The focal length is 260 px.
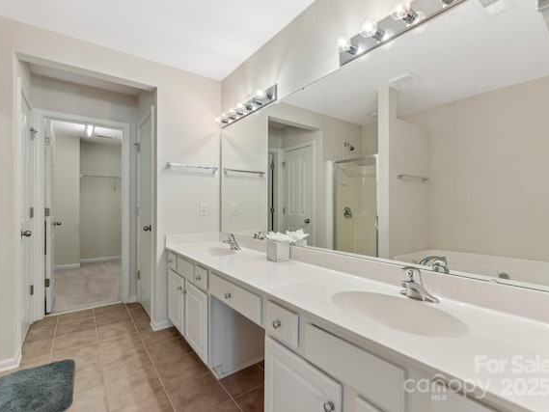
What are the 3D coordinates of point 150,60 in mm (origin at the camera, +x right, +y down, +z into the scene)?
(-1117, -1313, 2345)

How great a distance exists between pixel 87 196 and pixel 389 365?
5.91 metres

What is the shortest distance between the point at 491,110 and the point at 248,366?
1.99 meters

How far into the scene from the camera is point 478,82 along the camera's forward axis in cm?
104

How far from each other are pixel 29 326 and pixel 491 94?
3.65 m

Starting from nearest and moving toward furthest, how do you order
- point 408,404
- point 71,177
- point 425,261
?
point 408,404 < point 425,261 < point 71,177

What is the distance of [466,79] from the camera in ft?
3.49

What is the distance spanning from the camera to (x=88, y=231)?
5042 mm

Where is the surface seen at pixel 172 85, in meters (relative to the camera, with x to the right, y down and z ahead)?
(-0.96, -1.13, 2.44)

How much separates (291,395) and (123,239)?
9.01ft

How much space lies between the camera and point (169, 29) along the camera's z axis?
1924 millimetres

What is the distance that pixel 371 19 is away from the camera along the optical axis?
1.28 metres

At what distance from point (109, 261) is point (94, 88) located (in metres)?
3.55

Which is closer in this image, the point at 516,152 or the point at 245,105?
the point at 516,152

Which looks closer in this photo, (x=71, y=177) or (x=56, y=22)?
(x=56, y=22)

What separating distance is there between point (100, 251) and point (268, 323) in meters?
5.35

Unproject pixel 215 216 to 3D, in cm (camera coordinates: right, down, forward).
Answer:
(-60, 11, 268)

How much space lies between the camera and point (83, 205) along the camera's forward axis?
5.01 metres

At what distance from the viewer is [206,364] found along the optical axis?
1.71m

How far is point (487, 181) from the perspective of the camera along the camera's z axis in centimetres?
102

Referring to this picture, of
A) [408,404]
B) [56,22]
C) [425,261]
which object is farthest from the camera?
[56,22]

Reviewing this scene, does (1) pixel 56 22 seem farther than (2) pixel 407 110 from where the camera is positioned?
Yes

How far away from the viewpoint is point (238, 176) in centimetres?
249
